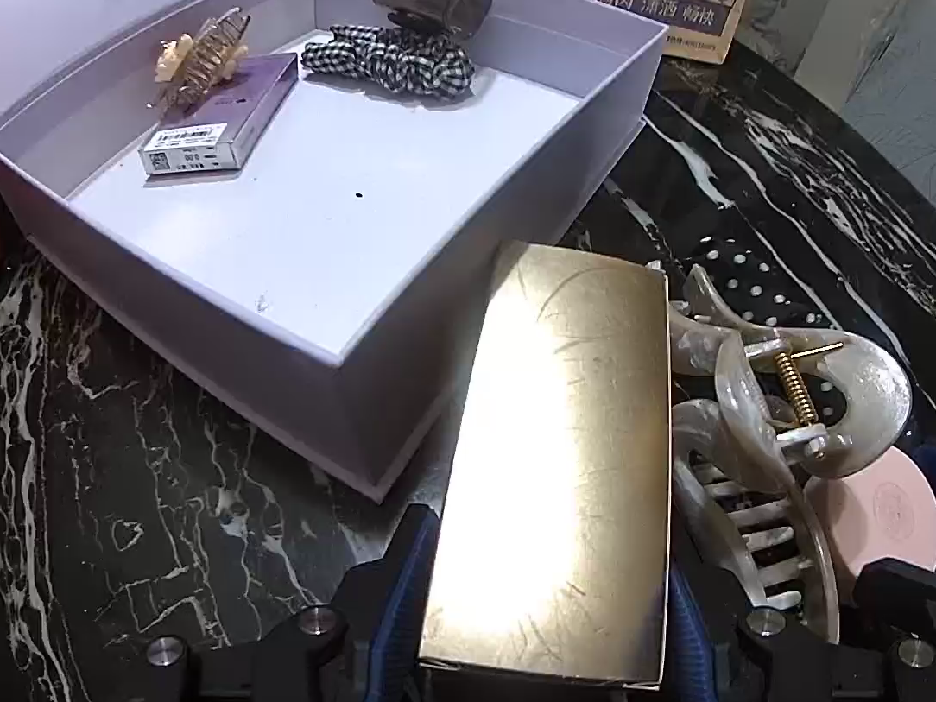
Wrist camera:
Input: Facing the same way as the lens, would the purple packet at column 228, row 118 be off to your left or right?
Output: Left
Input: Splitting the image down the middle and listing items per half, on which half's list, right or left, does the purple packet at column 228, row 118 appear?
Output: Left
